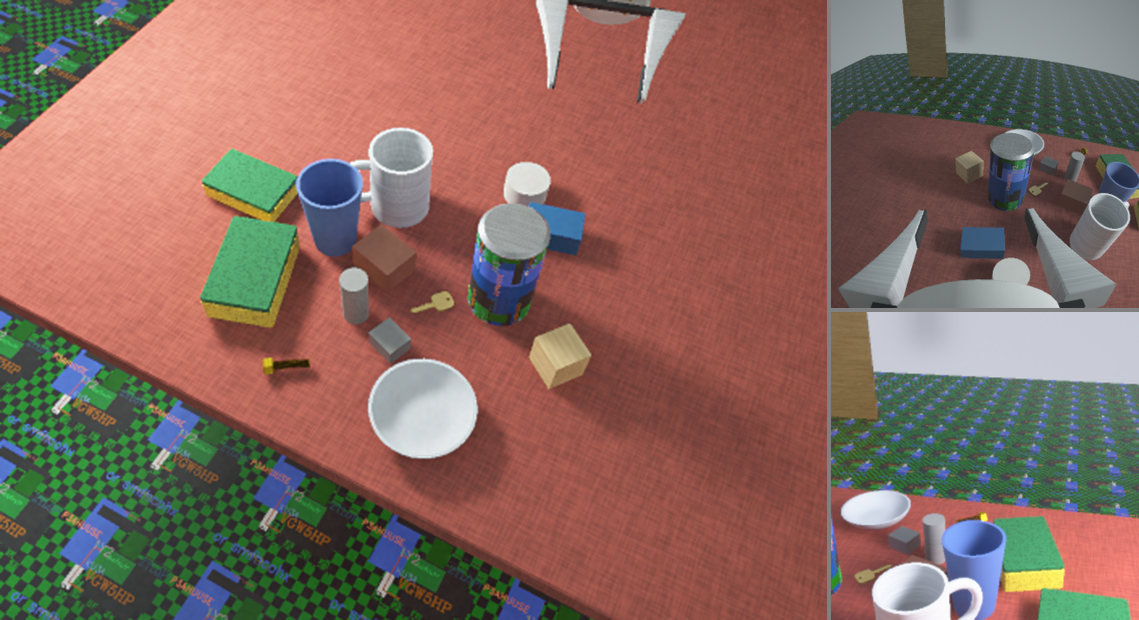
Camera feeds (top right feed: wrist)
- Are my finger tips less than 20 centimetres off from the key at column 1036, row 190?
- no
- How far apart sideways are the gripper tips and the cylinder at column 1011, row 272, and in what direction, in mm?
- The lateral shift required before the jaws line up with the cylinder at column 1011, row 272 is 47 millimetres to the right.
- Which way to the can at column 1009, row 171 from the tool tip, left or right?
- To line up with the can at column 1009, row 171, the gripper must shift right.
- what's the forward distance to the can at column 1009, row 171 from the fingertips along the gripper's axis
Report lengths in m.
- Counting only the direction the gripper points, the can at column 1009, row 171 is ahead of the jaw tips by 0.135 metres.
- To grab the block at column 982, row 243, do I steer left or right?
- To center on the block at column 982, row 243, the arm must translate right.
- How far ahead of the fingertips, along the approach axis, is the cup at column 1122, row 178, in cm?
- The approach depth from the fingertips to the cup at column 1122, row 178 is about 15.3 centimetres.
